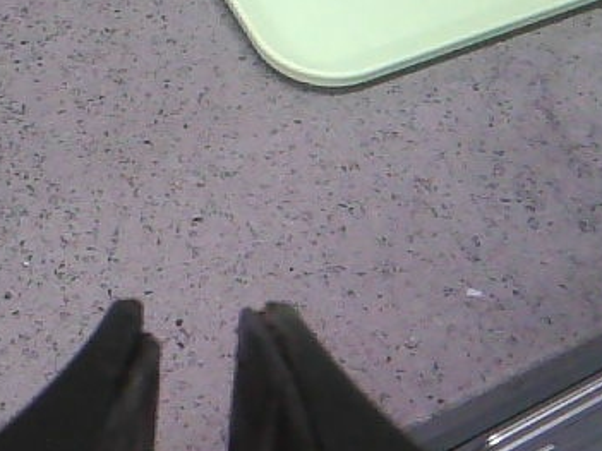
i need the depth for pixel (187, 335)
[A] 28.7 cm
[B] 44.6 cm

[A]

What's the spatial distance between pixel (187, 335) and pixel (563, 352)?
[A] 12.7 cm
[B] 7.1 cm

[A]

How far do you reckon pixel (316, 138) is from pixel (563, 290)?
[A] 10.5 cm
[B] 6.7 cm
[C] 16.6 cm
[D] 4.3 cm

[A]

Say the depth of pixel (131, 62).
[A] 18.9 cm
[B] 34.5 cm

[B]

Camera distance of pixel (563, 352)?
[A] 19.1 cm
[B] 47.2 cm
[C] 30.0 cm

[C]

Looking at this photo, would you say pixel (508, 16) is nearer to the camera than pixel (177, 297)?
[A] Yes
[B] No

[B]

